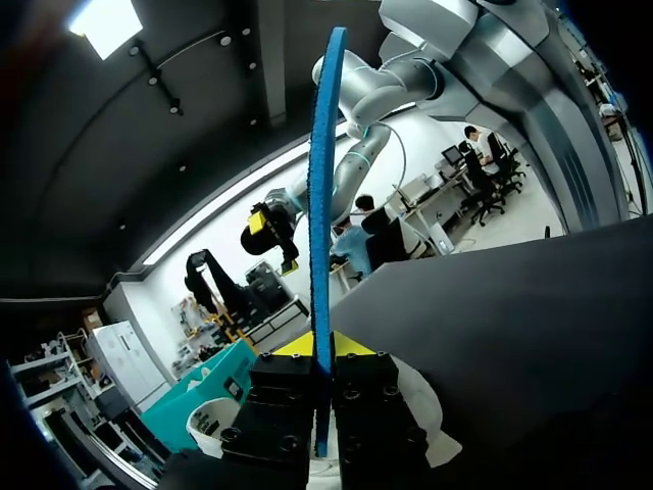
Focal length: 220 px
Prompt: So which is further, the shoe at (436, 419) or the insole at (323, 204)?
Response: shoe

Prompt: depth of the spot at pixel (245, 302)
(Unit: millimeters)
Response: 2490

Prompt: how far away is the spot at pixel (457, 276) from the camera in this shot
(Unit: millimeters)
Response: 400

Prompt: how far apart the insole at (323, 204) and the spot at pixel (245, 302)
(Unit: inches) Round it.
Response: 106

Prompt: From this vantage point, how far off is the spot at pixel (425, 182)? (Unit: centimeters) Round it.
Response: 345

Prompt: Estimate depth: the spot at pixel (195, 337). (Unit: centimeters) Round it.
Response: 281

